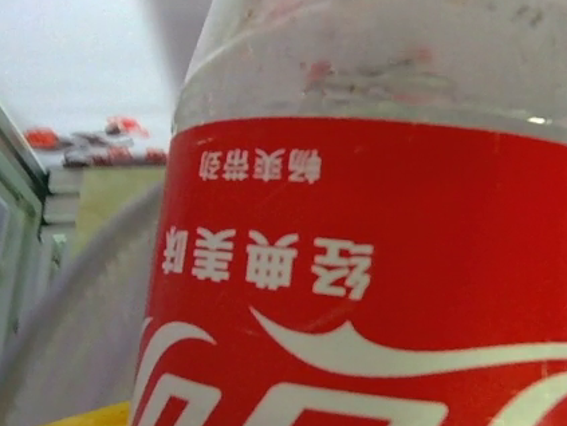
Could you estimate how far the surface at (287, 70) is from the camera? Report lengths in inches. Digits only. 2.6
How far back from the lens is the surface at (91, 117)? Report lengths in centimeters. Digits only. 44.3
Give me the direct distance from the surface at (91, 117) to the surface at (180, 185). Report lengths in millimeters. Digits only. 407
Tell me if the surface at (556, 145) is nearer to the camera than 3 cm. Nope.
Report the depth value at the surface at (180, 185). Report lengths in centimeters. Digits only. 6.8
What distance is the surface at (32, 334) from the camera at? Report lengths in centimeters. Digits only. 13.7
